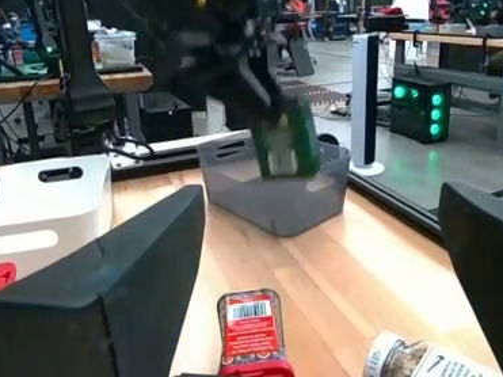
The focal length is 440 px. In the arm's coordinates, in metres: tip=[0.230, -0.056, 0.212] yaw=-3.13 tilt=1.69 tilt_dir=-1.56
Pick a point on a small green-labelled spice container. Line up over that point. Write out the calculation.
Small green-labelled spice container: pixel (286, 143)
Spot straight below the gripper: below the image
Error right in the image ≈ -0.002 m
Error up in the image ≈ 0.295 m
Image right, in the arm's axes = (cos(yaw), sin(yaw)) = (cos(-3.13), sin(-3.13)) = (-1.000, -0.012)
Image up, in the arm's axes = (-sin(yaw), cos(yaw)) = (0.012, -1.000)
Move = error right × image right + error up × image up = -0.002 × (-1.000, -0.012) + 0.295 × (0.012, -1.000) = (0.006, -0.295) m
Target = tip + move = (0.230, -0.056) + (0.006, -0.295) = (0.236, -0.351) m
Distance to move = √(0.006² + (-0.295)²) = 0.295 m
Lined up before the move (within 0.02 m)? 0.295 ≥ 0.02, so no
